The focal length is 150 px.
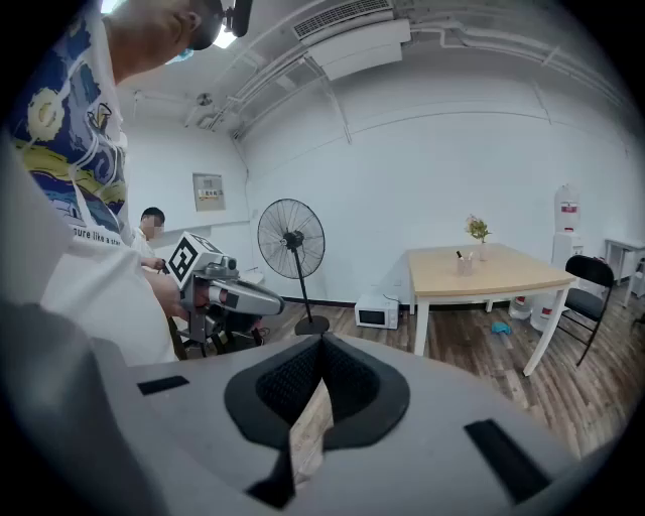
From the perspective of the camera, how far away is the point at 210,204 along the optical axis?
6.110 ft

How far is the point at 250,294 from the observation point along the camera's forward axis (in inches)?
7.15

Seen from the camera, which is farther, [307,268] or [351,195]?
[351,195]

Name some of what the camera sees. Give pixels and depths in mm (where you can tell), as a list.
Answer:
- pen holder [463,263]: 606 mm
- small plant [476,229]
- standing fan [291,242]: 1437 mm

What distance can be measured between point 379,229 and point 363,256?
35.7 cm

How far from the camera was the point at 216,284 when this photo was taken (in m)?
0.178

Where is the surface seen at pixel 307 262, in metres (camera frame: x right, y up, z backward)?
(-0.161, -0.043, -1.428)

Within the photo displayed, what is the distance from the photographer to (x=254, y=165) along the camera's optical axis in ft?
7.028

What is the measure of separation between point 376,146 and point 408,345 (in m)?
1.932

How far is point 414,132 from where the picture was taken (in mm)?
1110

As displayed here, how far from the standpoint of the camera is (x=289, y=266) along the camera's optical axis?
5.319ft

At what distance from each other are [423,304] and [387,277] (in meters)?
1.028

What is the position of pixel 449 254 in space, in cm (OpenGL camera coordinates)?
(98.2, 2.8, -100.2)

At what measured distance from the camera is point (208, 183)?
179.4 cm

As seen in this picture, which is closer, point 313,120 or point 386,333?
point 386,333

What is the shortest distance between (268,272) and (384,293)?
1885 mm

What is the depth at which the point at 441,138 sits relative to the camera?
3.312 ft

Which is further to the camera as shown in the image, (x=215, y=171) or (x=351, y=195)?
(x=215, y=171)
